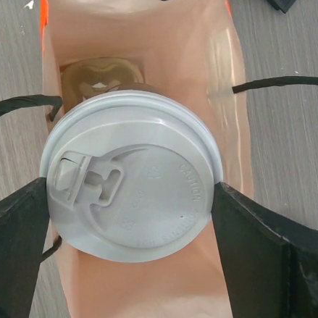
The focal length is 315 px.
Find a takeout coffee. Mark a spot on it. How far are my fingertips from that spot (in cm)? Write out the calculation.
Where the fingertips would meet: pixel (131, 186), depth ≈ 14.9 cm
Takeout coffee: pixel (131, 177), depth ≈ 13.7 cm
Forward = object depth - fingertip depth = 13.7 - 14.9 = -1.2 cm
Right of the fingertips ≈ 0.0 cm
Down from the fingertips ≈ -0.5 cm
Distance = √(forward² + right² + down²) = √((-1.2)² + 0.0² + (-0.5)²) = 1.3 cm
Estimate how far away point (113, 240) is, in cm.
14.9
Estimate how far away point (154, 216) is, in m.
0.145
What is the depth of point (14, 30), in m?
0.410
